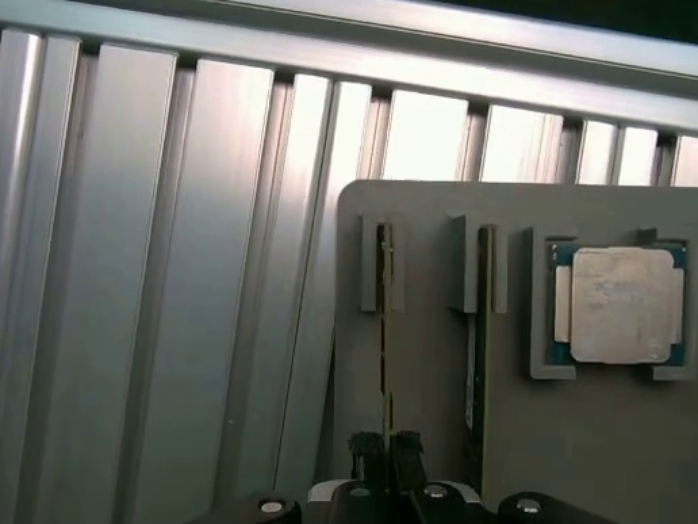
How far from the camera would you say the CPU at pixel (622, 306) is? around 196 millimeters
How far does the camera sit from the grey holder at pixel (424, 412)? around 209 millimeters
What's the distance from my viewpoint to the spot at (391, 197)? around 211 millimeters
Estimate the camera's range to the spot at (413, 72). around 217 millimeters
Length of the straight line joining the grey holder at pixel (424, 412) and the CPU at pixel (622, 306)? around 85 millimeters
